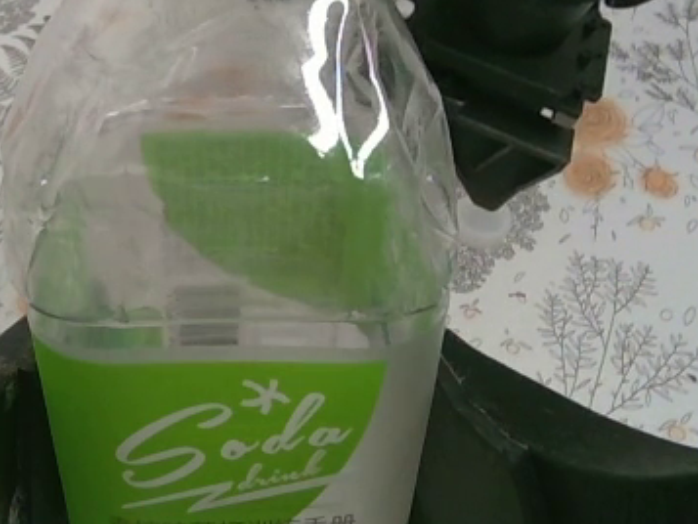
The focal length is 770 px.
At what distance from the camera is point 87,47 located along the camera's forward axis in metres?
0.08

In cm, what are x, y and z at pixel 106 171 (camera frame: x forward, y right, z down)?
(7.9, -2.6, -1.0)

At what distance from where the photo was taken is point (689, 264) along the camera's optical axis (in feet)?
1.46

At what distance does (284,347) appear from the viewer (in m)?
0.09

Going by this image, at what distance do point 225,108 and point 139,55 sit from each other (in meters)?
0.01

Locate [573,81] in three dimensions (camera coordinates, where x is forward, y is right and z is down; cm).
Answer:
(32.6, 9.1, -7.5)

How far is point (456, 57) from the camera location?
31.7 cm

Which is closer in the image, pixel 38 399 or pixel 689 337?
pixel 38 399

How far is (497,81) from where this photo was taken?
0.32m

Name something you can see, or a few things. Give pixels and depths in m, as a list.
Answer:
- green label (235,409): 0.087 m

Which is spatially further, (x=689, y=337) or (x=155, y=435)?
(x=689, y=337)

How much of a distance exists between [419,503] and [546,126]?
25.7 cm

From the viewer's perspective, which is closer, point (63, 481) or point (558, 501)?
point (558, 501)

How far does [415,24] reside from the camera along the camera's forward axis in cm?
32.0

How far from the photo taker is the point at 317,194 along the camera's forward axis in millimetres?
81

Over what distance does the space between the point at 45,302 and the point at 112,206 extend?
0.60 inches

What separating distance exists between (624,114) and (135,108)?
46.3 centimetres

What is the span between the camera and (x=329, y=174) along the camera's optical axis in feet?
0.27
